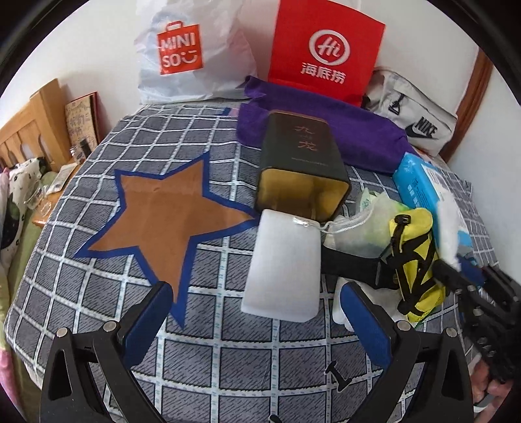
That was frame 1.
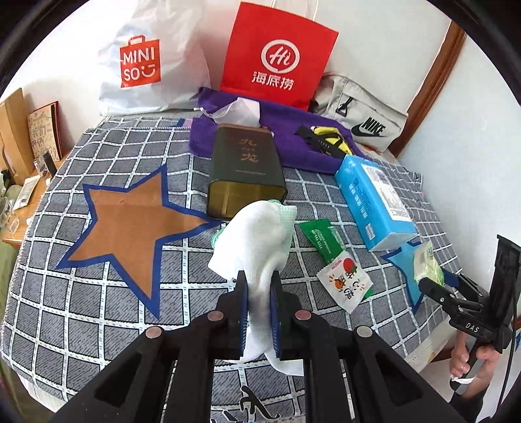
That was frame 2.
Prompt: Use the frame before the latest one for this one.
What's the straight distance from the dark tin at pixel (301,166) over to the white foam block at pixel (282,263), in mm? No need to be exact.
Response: 77 mm

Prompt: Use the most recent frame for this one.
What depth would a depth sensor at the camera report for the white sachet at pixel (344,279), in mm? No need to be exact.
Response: 210 mm

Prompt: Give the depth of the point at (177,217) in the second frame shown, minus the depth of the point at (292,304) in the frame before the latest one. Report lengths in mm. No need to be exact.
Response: 92 mm

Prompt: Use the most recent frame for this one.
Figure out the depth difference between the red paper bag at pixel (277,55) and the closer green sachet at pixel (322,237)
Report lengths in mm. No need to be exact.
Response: 65 mm

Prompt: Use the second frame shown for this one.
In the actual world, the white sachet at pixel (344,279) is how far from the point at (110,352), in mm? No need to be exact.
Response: 256 mm

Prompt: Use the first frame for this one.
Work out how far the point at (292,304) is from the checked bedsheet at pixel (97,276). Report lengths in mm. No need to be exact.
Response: 169 mm

